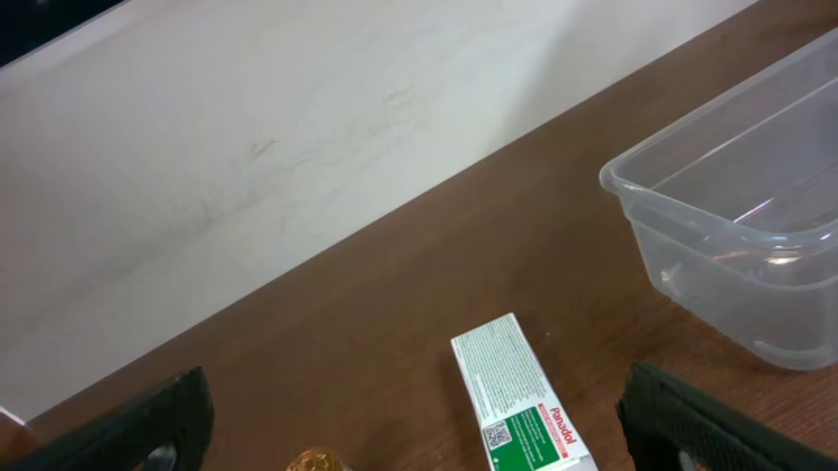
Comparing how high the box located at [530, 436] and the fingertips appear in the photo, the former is lower.
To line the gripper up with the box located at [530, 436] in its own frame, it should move 6.0 centimeters to the right and 12.6 centimeters down.
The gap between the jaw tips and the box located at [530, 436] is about 16.5 centimeters.
